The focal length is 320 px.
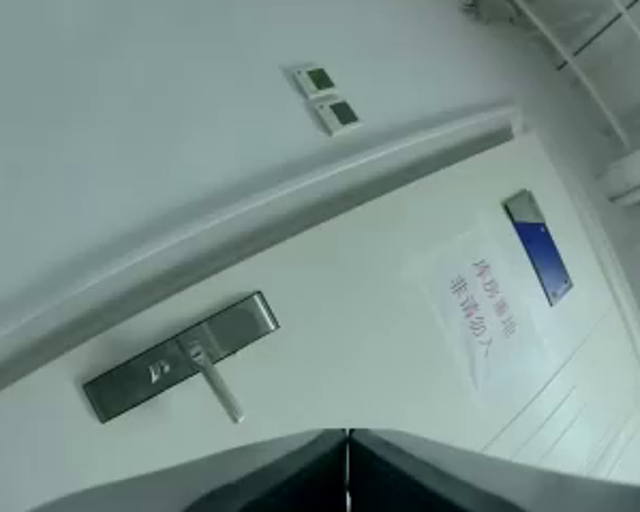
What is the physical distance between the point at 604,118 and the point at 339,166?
1348 mm

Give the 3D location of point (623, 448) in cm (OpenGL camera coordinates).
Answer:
(99.3, -63.8, -69.6)

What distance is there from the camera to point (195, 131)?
0.69m

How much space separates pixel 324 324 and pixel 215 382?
22.0 cm

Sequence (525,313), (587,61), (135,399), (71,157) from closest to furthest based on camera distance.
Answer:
(135,399) < (71,157) < (525,313) < (587,61)

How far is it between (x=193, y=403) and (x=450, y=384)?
1.666 feet

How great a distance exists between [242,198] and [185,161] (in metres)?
0.15

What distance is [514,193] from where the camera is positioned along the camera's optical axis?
0.79m

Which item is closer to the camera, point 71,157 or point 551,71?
point 71,157

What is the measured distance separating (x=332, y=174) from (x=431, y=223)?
248mm

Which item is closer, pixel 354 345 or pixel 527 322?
pixel 354 345

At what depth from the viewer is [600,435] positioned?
688mm

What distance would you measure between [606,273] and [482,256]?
1.952ft

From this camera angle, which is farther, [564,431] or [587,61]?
[587,61]

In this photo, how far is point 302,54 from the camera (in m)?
0.81

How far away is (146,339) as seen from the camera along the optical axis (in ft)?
1.68

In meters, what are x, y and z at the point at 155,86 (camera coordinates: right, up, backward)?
(-0.403, 0.410, -0.694)

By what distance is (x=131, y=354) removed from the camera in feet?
1.64

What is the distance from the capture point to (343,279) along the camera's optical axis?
0.62 meters

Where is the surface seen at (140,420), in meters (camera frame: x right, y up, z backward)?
(-0.311, -0.279, -0.480)

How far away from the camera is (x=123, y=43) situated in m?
0.71

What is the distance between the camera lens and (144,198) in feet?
2.04

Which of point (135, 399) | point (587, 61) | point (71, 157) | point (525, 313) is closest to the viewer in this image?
point (135, 399)
